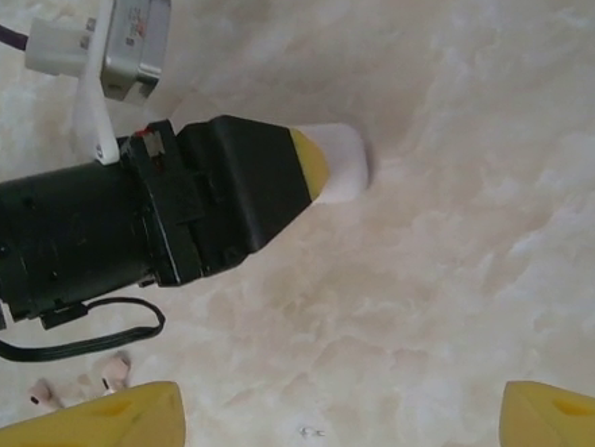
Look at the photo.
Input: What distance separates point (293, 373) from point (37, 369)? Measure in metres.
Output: Roughly 0.215m.
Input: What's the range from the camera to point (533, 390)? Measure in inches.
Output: Roughly 3.2in.
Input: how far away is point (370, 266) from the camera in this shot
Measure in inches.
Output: Roughly 11.4in.
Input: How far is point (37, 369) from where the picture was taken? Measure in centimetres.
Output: Roughly 40.4cm.
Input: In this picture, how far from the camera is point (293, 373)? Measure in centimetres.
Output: Roughly 30.1cm.
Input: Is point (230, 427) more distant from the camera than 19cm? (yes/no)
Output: Yes.
